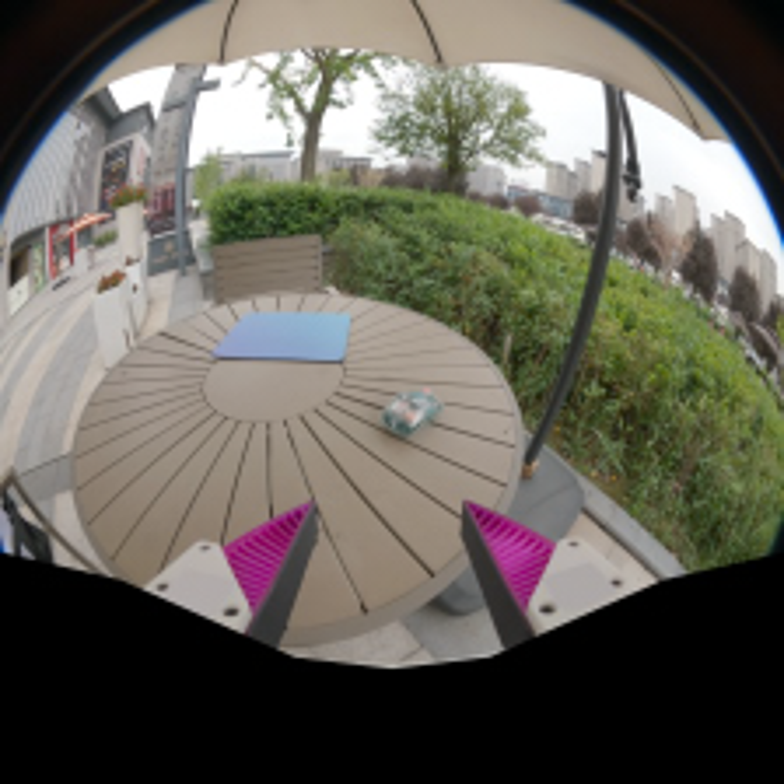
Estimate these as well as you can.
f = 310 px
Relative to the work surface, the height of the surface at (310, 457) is 0 centimetres.
